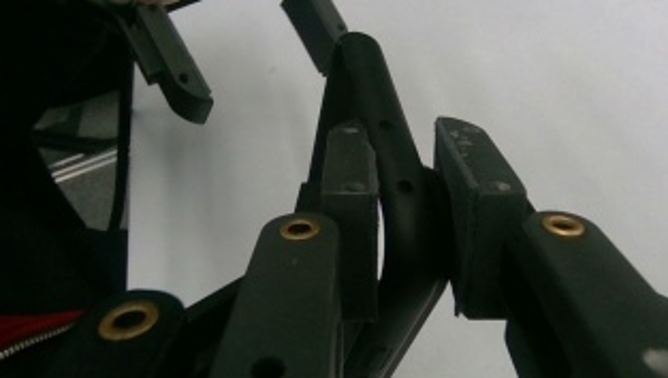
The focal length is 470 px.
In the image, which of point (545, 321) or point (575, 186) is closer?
point (545, 321)

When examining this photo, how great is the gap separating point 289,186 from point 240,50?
177 mm

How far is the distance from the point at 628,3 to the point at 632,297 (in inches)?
15.66

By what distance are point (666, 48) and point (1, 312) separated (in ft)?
1.58

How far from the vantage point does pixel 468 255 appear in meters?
0.08

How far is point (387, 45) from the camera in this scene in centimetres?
39.5

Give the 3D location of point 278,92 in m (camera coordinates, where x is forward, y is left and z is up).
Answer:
(0.394, 0.046, 0.082)

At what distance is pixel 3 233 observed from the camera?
1.135 ft

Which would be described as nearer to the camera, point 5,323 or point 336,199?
point 336,199

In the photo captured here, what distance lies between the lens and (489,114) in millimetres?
326

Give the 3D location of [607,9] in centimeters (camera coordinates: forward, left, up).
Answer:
(35.6, -22.4, 14.7)

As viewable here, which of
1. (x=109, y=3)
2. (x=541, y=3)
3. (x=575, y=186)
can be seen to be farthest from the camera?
(x=541, y=3)

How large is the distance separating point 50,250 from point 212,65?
20.3 centimetres

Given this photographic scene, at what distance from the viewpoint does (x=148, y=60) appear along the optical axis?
16.3 centimetres

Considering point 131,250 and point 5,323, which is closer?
point 5,323

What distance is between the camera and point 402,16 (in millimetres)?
413

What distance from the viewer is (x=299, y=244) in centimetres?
7.1

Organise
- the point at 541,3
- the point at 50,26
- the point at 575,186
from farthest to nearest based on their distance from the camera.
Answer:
the point at 541,3 → the point at 50,26 → the point at 575,186

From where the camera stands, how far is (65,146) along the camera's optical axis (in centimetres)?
136.7

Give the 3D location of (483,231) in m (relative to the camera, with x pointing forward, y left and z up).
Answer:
(0.076, -0.025, -0.007)

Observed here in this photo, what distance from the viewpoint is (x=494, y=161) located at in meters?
0.08

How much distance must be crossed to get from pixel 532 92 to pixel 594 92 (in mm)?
42

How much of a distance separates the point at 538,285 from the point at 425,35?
361 mm
